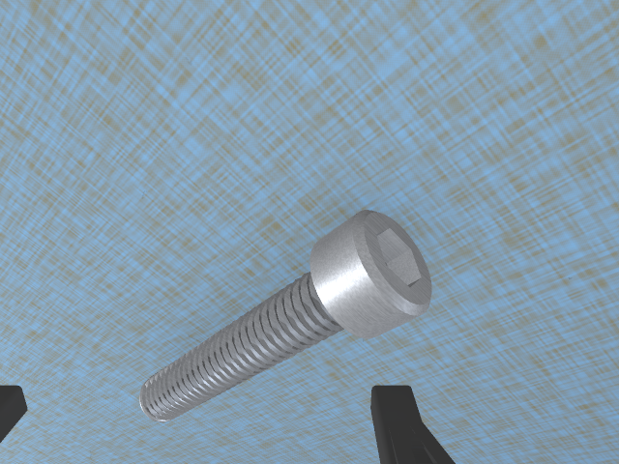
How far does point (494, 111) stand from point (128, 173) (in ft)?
0.344

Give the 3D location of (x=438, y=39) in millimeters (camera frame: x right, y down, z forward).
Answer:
(28, -42, 95)

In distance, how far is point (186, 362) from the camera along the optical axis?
0.156 metres

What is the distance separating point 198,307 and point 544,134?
0.127 metres

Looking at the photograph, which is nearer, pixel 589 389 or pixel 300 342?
pixel 300 342

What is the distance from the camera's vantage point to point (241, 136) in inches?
4.67

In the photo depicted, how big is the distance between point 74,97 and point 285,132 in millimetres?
61

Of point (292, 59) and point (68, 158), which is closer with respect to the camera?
point (292, 59)

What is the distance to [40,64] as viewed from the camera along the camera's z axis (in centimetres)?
11.8

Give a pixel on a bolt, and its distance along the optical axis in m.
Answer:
(302, 314), 0.123 m

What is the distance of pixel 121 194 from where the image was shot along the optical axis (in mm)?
140

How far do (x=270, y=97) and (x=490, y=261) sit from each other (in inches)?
3.05

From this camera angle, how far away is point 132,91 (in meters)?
0.117

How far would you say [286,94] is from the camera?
0.109 m

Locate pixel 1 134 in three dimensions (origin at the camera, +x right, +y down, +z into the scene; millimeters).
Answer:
(-96, -30, 135)

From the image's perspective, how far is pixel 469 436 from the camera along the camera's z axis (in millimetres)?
180

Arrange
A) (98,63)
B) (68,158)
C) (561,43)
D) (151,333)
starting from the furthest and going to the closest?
(151,333), (68,158), (98,63), (561,43)

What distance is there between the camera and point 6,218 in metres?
0.158
